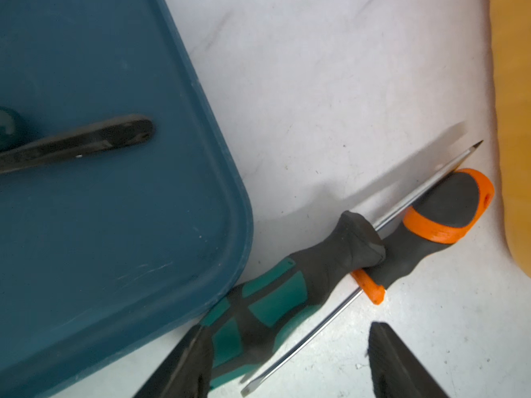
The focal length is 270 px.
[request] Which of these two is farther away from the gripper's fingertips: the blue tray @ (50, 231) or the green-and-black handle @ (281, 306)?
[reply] blue tray
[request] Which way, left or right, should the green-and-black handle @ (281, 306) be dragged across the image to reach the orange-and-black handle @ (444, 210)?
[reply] right
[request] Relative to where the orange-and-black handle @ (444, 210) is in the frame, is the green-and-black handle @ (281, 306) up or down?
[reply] down
